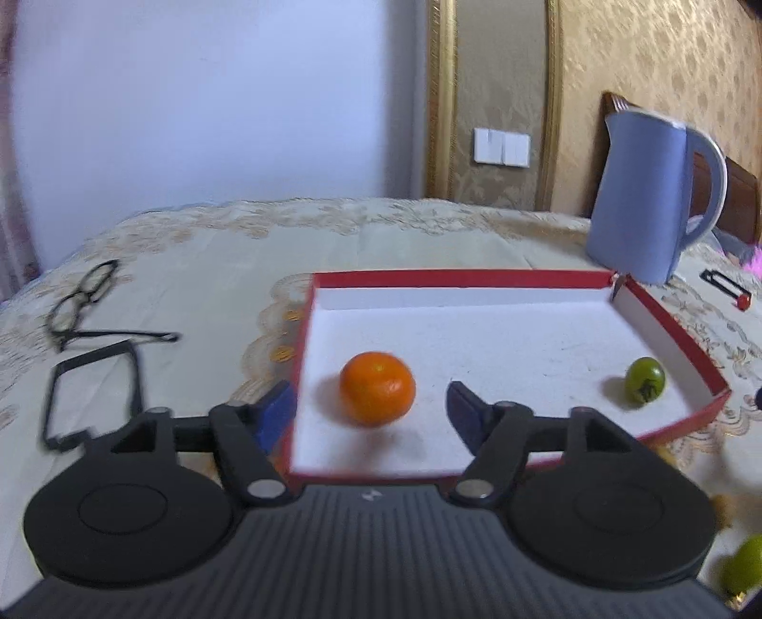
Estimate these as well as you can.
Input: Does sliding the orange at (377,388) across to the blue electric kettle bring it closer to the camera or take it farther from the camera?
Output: farther
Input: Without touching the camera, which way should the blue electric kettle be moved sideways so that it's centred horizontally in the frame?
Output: left
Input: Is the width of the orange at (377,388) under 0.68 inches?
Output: no
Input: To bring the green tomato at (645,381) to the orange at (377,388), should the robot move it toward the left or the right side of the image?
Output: left
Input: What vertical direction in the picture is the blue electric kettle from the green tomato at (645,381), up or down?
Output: up
